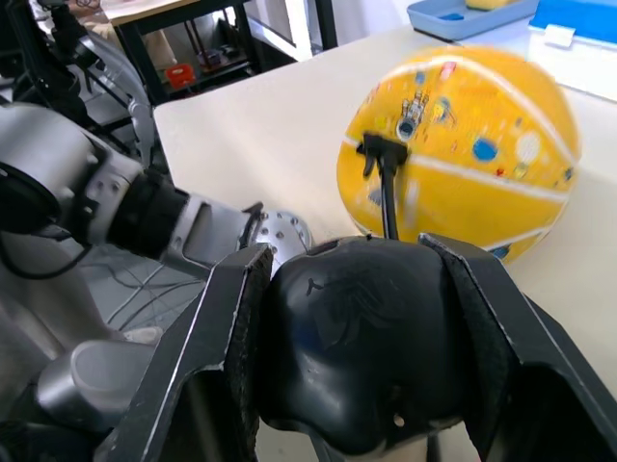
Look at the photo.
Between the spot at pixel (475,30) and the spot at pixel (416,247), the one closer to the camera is the spot at pixel (416,247).
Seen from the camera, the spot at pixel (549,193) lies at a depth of 9.1 in.
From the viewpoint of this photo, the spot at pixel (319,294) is 2.9 in away.
